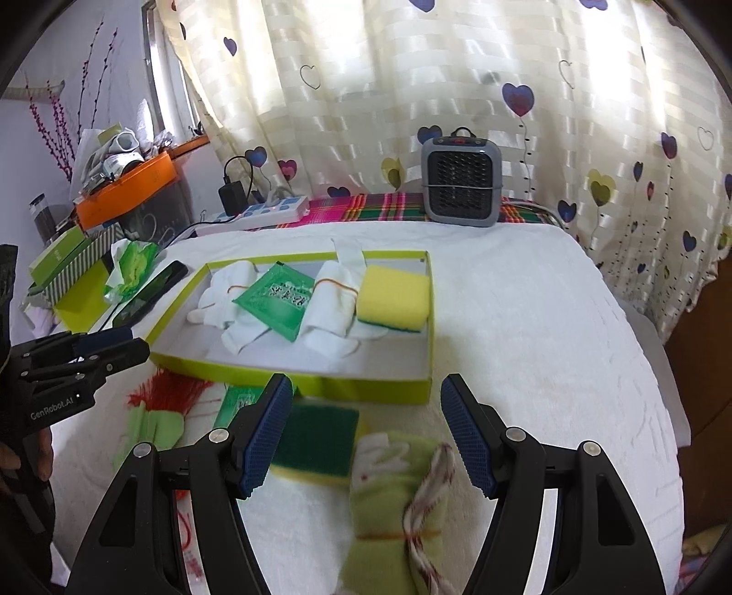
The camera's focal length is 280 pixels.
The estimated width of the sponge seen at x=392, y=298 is 6.0cm.
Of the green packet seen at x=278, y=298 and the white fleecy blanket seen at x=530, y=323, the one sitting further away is the green packet.
